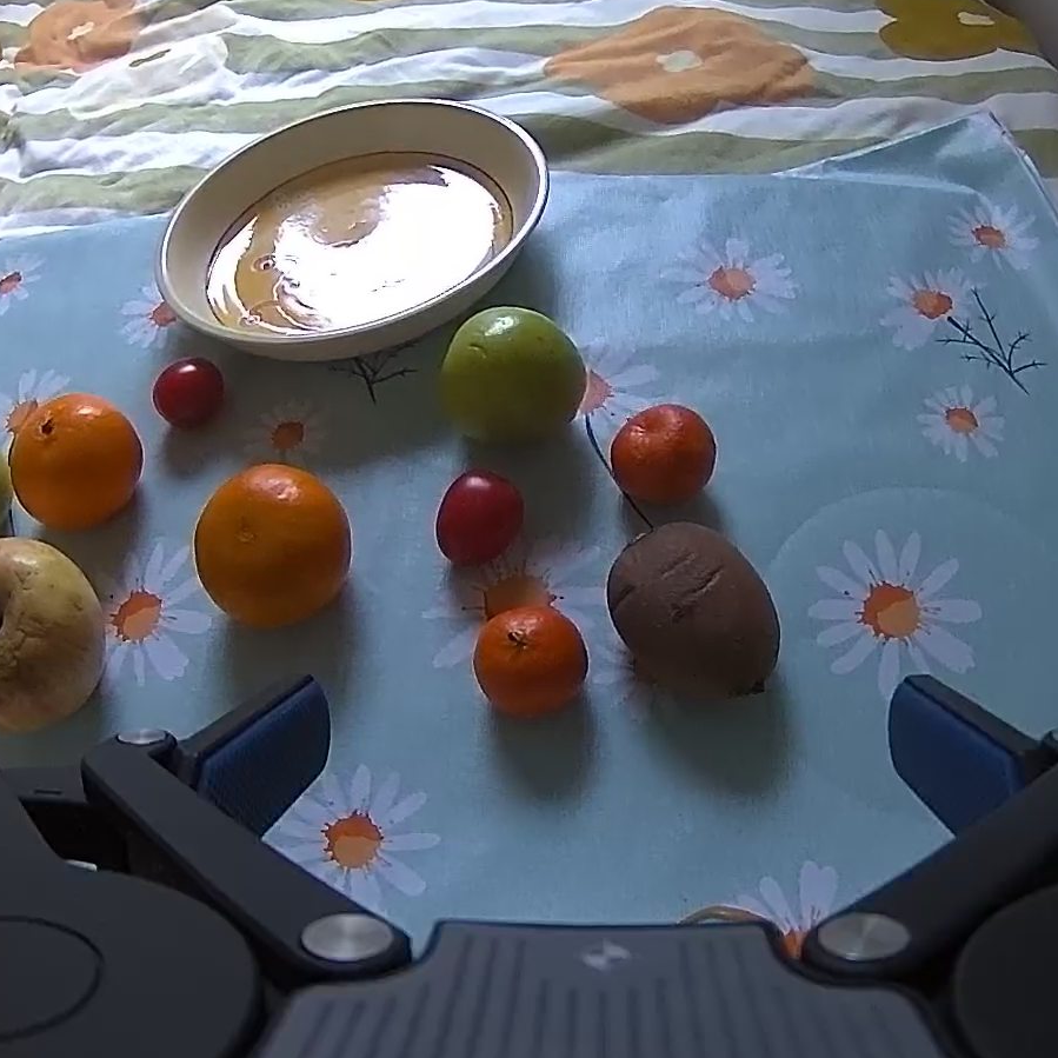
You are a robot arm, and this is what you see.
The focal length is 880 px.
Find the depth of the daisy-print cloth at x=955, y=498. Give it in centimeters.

approx. 33.3 cm

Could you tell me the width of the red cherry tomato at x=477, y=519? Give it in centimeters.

approx. 3.2 cm

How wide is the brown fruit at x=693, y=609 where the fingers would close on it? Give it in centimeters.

approx. 4.8 cm

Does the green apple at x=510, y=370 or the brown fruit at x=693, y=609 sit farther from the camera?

the green apple

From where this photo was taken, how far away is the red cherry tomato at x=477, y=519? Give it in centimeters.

approx. 31.0 cm

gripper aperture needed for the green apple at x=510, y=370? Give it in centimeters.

approx. 5.5 cm

